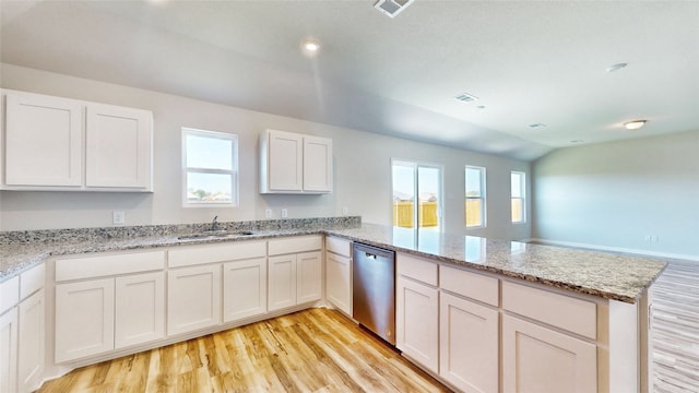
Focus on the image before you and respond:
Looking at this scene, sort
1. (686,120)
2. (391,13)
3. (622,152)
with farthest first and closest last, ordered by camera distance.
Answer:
(622,152) > (686,120) > (391,13)

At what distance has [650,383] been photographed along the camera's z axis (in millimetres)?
1295

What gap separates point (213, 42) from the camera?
2.25 meters

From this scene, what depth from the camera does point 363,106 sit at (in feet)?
11.8

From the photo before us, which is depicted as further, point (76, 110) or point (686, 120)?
point (686, 120)

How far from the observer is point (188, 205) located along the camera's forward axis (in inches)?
116

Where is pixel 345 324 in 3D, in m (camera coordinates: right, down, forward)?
(-0.04, 1.30, 2.77)

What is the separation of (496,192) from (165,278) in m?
6.87

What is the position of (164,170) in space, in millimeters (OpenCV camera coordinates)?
(-1888, -262, 2801)

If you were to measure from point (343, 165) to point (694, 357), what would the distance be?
381cm

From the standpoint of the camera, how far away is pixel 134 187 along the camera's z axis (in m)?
2.44

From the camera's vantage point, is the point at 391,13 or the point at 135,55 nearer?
the point at 391,13

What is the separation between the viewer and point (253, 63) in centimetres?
259

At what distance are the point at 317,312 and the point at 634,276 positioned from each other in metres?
2.61

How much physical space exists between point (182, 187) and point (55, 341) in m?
1.51

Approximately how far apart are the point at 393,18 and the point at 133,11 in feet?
5.95

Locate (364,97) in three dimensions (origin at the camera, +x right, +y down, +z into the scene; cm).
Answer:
(18, -123, 341)

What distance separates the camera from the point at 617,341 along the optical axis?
45.3 inches

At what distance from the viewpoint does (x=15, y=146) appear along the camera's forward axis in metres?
2.01

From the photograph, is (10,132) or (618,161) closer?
(10,132)

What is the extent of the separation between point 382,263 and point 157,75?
105 inches

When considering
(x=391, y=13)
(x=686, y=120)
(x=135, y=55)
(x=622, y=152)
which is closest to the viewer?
(x=391, y=13)

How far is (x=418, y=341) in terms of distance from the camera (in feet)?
6.57
